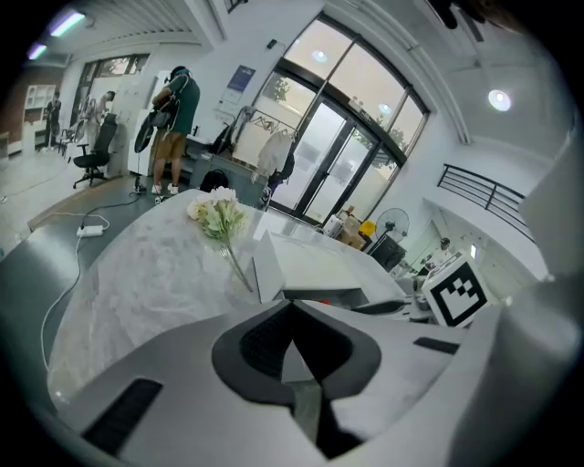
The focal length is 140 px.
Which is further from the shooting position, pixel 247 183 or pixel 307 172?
pixel 307 172

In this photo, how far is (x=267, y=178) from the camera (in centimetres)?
205.1

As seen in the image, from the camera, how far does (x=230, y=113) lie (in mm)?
1662

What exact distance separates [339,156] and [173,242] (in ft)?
10.240

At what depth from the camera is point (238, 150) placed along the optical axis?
220.2 cm

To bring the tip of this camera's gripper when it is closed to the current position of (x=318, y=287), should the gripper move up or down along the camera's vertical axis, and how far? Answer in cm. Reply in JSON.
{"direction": "down", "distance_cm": 4.1}

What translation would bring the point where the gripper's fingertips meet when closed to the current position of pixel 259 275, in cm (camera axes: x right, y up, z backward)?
(-6.9, -2.9, -15.2)

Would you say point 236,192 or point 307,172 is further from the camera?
point 307,172

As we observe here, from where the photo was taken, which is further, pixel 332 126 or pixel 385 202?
pixel 385 202

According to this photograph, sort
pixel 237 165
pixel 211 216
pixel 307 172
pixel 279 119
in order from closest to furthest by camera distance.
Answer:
pixel 211 216, pixel 237 165, pixel 279 119, pixel 307 172

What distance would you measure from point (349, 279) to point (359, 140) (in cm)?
325.4

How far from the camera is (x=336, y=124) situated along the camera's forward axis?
87.96 inches

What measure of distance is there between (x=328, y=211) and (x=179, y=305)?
3.293 meters

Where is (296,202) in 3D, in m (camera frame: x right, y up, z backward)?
(0.122, 0.681, -2.966)

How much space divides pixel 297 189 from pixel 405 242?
311.5 cm

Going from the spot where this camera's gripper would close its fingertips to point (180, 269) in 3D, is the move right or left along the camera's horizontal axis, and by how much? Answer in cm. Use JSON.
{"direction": "left", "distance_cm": 19.1}

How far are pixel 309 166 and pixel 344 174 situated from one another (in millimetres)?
820

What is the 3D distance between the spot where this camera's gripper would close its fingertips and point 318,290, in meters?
0.133

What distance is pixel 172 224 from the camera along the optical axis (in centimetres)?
25.4

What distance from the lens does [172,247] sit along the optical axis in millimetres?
212

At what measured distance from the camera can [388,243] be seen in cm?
281.3

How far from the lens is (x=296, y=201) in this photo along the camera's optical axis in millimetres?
2953

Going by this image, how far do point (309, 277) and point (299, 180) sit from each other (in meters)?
2.760

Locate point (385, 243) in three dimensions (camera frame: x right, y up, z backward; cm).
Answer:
(221.1, -23.2, -284.2)

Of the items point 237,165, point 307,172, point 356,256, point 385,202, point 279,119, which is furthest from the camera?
point 385,202

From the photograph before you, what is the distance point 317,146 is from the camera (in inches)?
95.47

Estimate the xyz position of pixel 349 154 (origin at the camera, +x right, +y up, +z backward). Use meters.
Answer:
(1.264, 1.676, -2.576)
